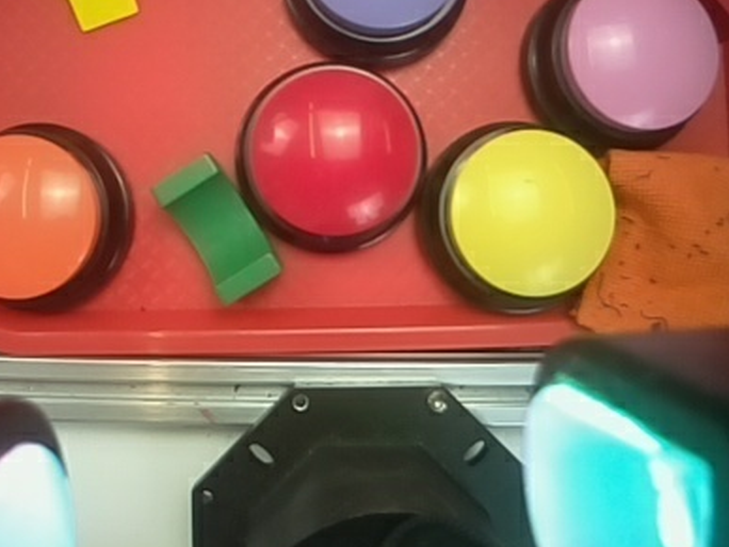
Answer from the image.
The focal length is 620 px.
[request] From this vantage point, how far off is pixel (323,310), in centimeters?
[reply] 29.1 centimetres
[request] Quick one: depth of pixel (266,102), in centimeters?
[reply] 25.7 centimetres
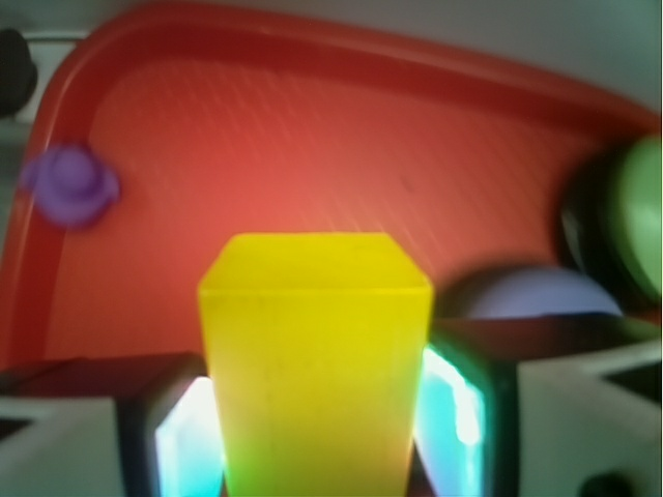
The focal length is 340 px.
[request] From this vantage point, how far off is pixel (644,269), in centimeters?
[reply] 11.6 centimetres
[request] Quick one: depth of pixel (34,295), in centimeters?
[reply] 13.9 centimetres
